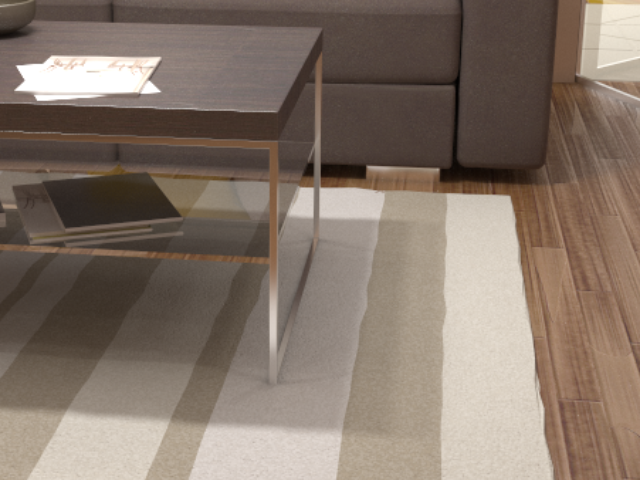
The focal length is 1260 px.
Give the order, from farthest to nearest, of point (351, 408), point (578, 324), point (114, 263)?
point (114, 263)
point (578, 324)
point (351, 408)

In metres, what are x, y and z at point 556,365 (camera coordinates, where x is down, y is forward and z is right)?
(0.26, 2.61, 0.48)

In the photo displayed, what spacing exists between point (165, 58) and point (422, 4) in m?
1.10

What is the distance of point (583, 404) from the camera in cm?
245

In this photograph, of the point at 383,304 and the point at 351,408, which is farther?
the point at 383,304

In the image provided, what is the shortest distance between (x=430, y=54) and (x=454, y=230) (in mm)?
574

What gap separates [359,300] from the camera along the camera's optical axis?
114 inches

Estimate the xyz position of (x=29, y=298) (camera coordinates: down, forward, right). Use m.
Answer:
(0.14, 2.88, -0.67)

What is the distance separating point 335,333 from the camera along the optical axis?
8.92ft

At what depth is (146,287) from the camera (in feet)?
9.66

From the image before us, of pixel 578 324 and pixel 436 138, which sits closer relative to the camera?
pixel 578 324

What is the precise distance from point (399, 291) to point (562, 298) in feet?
1.23

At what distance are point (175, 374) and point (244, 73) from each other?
2.08 feet

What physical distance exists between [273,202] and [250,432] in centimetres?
43

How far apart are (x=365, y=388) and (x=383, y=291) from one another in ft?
1.64

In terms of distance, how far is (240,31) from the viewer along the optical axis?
3.03m

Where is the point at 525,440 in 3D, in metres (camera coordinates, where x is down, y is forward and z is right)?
(0.36, 2.29, 0.37)

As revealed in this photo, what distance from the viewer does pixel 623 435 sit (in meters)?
2.34

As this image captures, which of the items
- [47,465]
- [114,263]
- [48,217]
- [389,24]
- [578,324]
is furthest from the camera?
[389,24]

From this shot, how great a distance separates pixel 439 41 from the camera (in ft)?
11.8

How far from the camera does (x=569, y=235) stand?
336 centimetres

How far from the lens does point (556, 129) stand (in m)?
4.38
